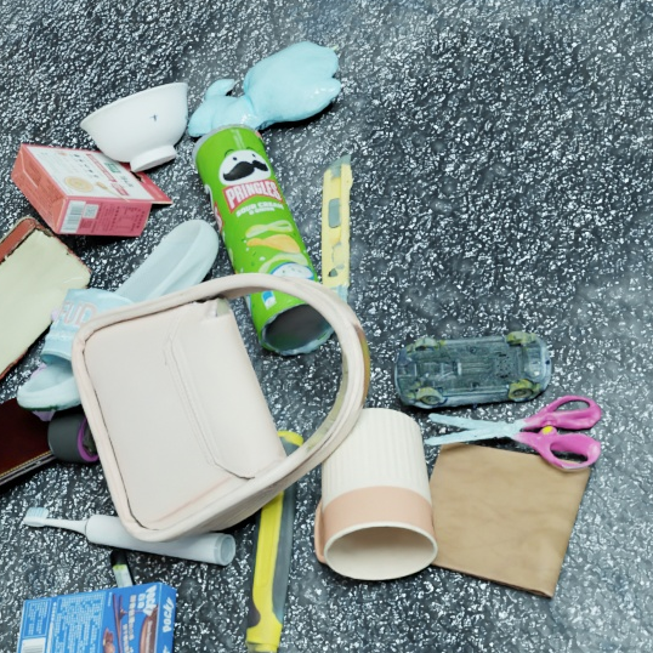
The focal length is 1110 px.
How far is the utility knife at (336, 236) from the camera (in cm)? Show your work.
Opposite edges: (344, 156), (339, 296)
Physical span parallel to the image plane ≈ 12.8 cm
Apparent span = √((344 − 339)² + (296 − 156)²) = 140 px
Depth = focal length × physical span / apparent span = 1110 × 12.8 / 140 = 101.5 cm
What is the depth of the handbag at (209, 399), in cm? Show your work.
Opposite edges: (94, 442), (367, 353)
Physical span parallel to the image plane ≈ 22.5 cm
Apparent span = √((367 − 94)² + (442 − 353)²) = 287 px
Depth = focal length × physical span / apparent span = 1110 × 22.5 / 287 = 87.0 cm
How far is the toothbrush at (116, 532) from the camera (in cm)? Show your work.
Opposite edges: (24, 518), (235, 551)
Physical span parallel to the image plane ≈ 18.9 cm
Apparent span = √((235 − 24)² + (551 − 518)²) = 214 px
Depth = focal length × physical span / apparent span = 1110 × 18.9 / 214 = 98.0 cm
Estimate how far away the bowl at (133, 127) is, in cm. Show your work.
Opposite edges: (80, 124), (186, 124)
Physical span parallel to the image plane ≈ 11.0 cm
Apparent span = 186 − 80 = 106 px
Depth = focal length × physical span / apparent span = 1110 × 11.0 / 106 = 115.2 cm
